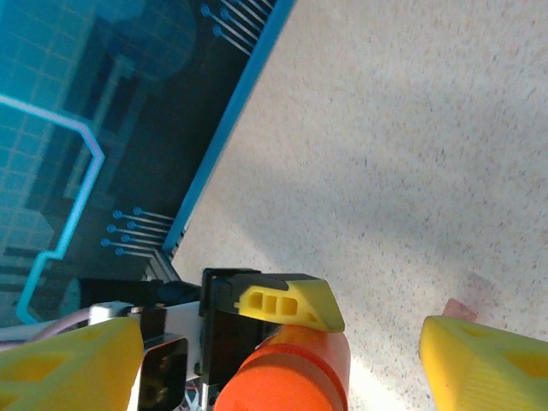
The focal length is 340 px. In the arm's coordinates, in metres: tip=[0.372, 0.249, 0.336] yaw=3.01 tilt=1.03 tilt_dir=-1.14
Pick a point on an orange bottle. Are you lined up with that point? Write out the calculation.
Orange bottle: at (297, 370)
Where the gripper would land if lowered straight down: (506, 330)
Error right in the image ≈ -0.021 m
Error up in the image ≈ -0.013 m
Image right, in the arm's axes = (cos(yaw), sin(yaw)) = (cos(3.01), sin(3.01)) = (-0.991, 0.131)
Image up, in the arm's axes = (-sin(yaw), cos(yaw)) = (-0.131, -0.991)
Move = error right * image right + error up * image up = -0.021 * (-0.991, 0.131) + (-0.013) * (-0.131, -0.991) = (0.023, 0.010) m
New position = tip + move = (0.372, 0.249) + (0.023, 0.010) = (0.395, 0.259) m
Length of the move = sqrt(0.023^2 + 0.010^2) = 0.025 m
Lined up (within 0.02 m)? 0.025 >= 0.02, so no
